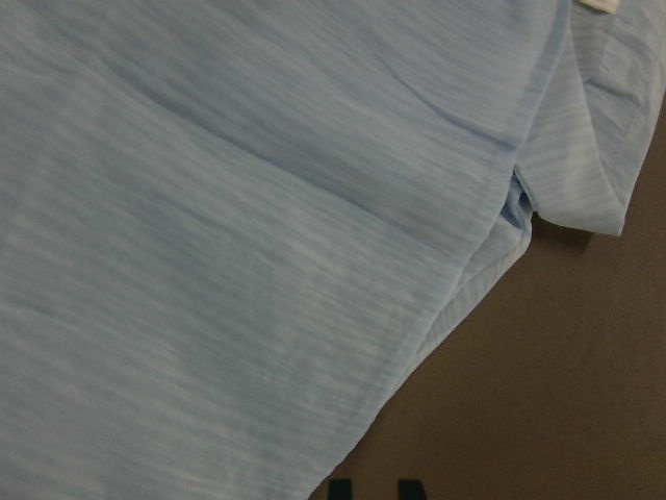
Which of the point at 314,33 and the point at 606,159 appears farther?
the point at 606,159

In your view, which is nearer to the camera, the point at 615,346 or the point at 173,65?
the point at 173,65

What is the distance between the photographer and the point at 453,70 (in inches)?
7.86

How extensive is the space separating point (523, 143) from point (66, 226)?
18.1 centimetres

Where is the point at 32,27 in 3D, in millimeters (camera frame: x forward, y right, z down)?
(158, -100, -73)

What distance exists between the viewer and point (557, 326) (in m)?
0.21

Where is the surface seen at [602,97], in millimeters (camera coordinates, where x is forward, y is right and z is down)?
(218, 122, -69)

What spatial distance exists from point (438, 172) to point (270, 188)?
69 millimetres

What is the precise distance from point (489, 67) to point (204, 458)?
191 millimetres

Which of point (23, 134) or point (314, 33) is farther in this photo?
point (314, 33)

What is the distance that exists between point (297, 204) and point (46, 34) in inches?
3.97

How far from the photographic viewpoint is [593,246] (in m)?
0.22

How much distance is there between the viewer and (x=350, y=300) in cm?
18.4

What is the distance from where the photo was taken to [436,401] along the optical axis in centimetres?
19.3

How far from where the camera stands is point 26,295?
0.509 feet

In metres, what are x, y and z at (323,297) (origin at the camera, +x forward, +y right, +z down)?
(0.181, -0.004, 0.018)

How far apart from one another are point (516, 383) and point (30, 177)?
19.9 centimetres

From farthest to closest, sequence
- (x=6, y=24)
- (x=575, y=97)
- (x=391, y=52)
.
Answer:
(x=575, y=97)
(x=391, y=52)
(x=6, y=24)

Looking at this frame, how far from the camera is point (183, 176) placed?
0.17 metres

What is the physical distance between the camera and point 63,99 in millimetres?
160

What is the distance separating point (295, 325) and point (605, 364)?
0.14 m

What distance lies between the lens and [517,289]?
0.675 ft

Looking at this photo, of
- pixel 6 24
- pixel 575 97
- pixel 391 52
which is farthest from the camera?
pixel 575 97
